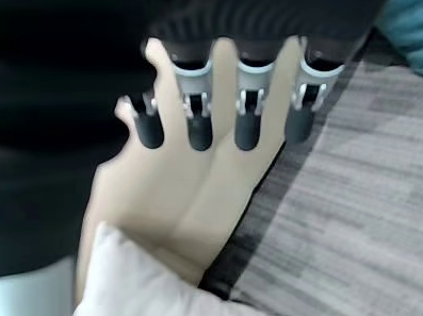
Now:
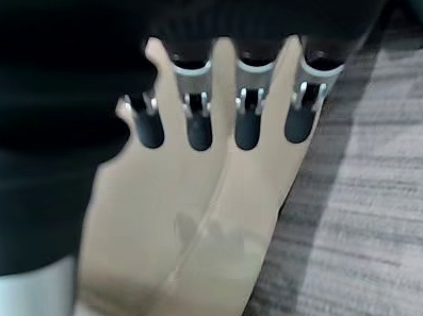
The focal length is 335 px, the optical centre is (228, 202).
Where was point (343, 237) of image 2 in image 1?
[295, 209]
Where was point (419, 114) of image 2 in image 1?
[369, 124]
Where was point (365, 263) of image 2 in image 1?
[304, 228]
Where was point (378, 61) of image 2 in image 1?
[357, 71]
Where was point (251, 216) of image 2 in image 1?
[228, 194]
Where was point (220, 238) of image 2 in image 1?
[204, 208]
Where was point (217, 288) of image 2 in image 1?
[201, 235]
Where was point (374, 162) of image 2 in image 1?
[330, 157]
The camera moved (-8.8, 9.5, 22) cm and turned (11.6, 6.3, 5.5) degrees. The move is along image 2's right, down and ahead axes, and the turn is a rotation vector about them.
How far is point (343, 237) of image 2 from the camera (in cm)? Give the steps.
Match in image 1: (295, 209)
Lens distortion: small
Without the rotation = (295, 209) rotated by (-11.6, -6.3, -5.5) degrees = (262, 273)
Disparity in x = 262 − 343 = -81 px
Pixels from centre = 262 − 228 = 34 px
Depth = (focal length × move right − pixels from centre × move ahead) ÷ disparity = (335 × (-8.8) − 34 × 22) ÷ (-81) = (-2948 − 748) ÷ (-81) = -3696 ÷ (-81) = 45.6 cm
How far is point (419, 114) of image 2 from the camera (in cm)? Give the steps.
Match in image 1: (369, 124)
Lens distortion: small
Without the rotation = (369, 124) rotated by (-11.6, -6.3, -5.5) degrees = (320, 184)
Disparity in x = 320 − 419 = -99 px
Pixels from centre = 320 − 228 = 92 px
Depth = (focal length × move right − pixels from centre × move ahead) ÷ disparity = (335 × (-8.8) − 92 × 22) ÷ (-99) = (-2948 − 2024) ÷ (-99) = -4972 ÷ (-99) = 50.2 cm
